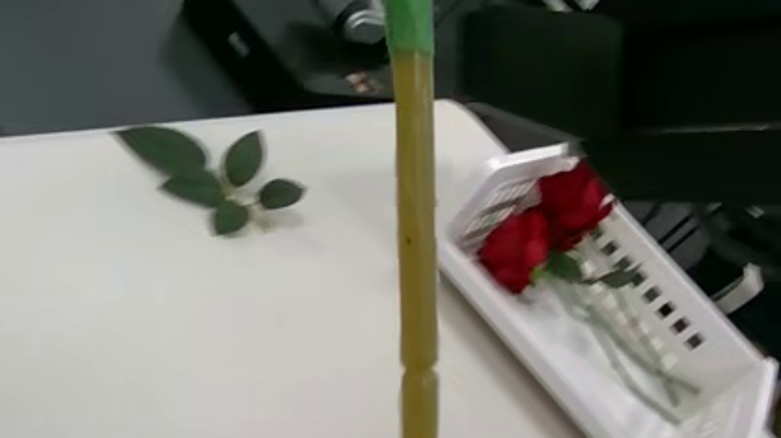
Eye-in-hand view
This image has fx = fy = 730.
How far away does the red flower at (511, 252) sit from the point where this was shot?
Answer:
761 millimetres.
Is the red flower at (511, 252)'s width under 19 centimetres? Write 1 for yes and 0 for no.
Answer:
1
